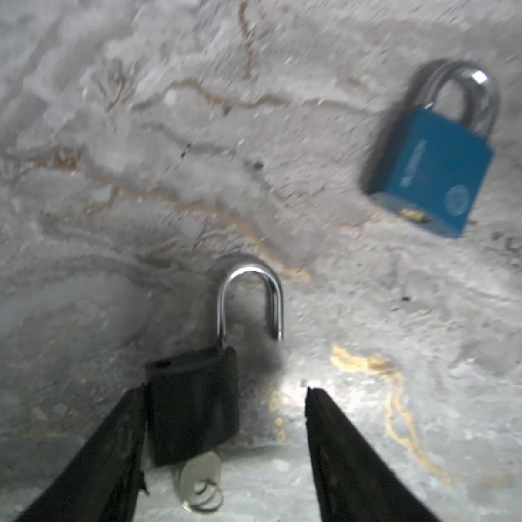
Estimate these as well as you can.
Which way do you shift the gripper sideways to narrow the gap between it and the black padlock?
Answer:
left
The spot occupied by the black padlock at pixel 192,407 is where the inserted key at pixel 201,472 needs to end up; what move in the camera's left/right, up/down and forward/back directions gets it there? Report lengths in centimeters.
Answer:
left by 0.2, up by 2.7 and back by 1.0
